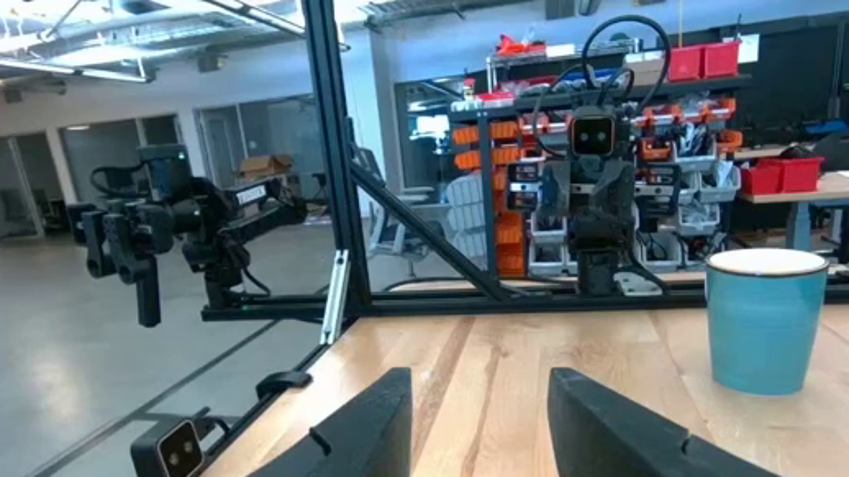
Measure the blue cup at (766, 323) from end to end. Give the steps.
True span ~ 13.0 cm
Endpoints: (766, 249), (766, 394)
Span in pixels = 394 - 249 = 145 px
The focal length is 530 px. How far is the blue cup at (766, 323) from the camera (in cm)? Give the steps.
Depth = focal length * true span / span in pixels = 530 * 13.0 / 145 = 47.5 cm
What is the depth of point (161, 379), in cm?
284.3
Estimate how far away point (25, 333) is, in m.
3.830
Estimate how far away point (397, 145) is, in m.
4.944
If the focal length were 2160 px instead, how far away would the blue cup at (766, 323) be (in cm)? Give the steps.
Depth = focal length * true span / span in pixels = 2160 * 13.0 / 145 = 193.7 cm
